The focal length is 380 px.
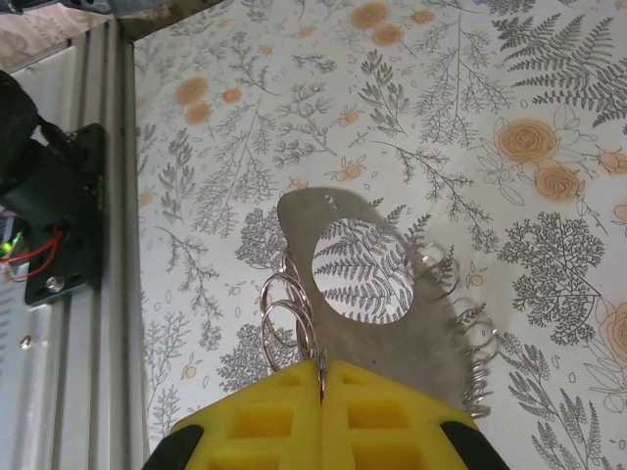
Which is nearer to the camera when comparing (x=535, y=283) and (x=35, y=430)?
(x=535, y=283)

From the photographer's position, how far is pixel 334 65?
0.371m

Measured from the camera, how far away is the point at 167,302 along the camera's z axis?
0.977 ft

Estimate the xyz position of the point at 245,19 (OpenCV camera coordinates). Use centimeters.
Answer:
(-8.4, -25.4, 44.7)

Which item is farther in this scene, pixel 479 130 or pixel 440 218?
pixel 479 130

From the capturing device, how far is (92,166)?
0.382m

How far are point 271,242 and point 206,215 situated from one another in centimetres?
7.0

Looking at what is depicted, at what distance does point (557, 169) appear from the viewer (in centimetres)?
26.3

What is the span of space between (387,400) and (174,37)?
1.707ft

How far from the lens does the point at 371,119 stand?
0.327 meters

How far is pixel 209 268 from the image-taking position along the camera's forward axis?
0.302 metres

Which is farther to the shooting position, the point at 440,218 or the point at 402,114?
the point at 402,114

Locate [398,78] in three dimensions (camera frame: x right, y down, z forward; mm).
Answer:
(73, -140, 341)

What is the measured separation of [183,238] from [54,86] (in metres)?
0.349

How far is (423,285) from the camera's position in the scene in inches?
9.89

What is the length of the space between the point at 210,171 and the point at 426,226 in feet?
0.653

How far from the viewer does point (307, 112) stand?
351 mm

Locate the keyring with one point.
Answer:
[310,338]
